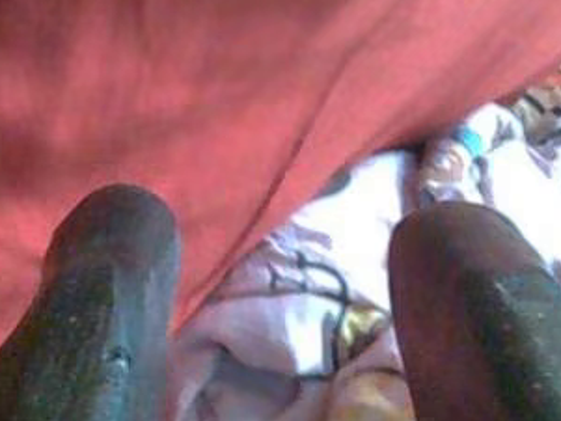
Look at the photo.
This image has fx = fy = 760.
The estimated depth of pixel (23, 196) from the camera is 14cm.
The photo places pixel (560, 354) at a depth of 7cm.
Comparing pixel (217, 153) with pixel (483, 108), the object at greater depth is pixel (483, 108).
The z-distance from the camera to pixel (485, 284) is 8cm.
